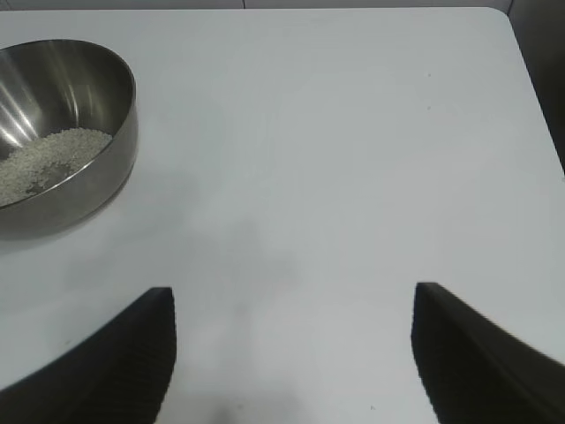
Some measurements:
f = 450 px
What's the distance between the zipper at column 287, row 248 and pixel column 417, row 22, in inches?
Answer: The camera can't see the zipper from here.
How far is pixel column 426, row 343 from where the picture was taken, in inches?
Answer: I'd estimate 4 inches.
Along the viewing direction, how far away is the container, in inches?
Answer: It's roughly 17 inches from the lens.
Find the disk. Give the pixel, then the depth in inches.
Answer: I don't see any disk in this image.
What's farther from the viewpoint: pixel column 541, row 231 or pixel column 480, row 149?
Answer: Pixel column 480, row 149, by depth.
